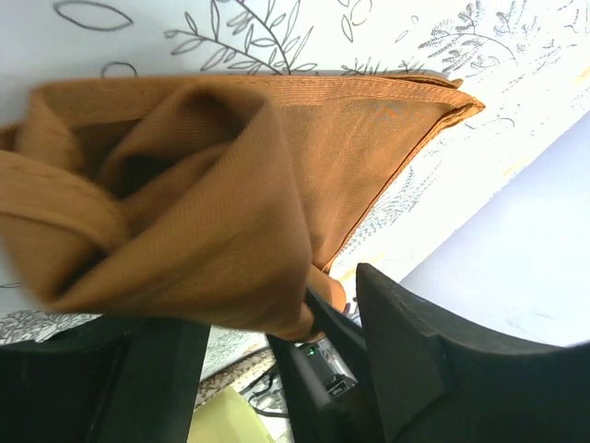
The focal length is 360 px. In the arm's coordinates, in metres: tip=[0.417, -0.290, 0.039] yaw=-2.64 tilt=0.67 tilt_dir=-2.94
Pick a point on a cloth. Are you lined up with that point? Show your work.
Cloth: at (232, 157)
Going straight down, the gripper lands at: (257, 235)
Offset right in the image ≈ -0.013 m
Offset up in the image ≈ 0.080 m
Image right, in the arm's axes = (cos(yaw), sin(yaw)) = (cos(-2.64), sin(-2.64)) = (-0.877, -0.481)
Image up, in the arm's axes = (-sin(yaw), cos(yaw)) = (0.481, -0.877)
Move = offset right · image right + offset up · image up = -0.013 · (-0.877, -0.481) + 0.080 · (0.481, -0.877) = (0.050, -0.064) m
New position = tip + move = (0.417, -0.290) + (0.050, -0.064) = (0.467, -0.354) m
Distance to move = √(0.050² + (-0.064)²) = 0.081 m
Lined up (within 0.02 m)? 0.081 ≥ 0.02, so no
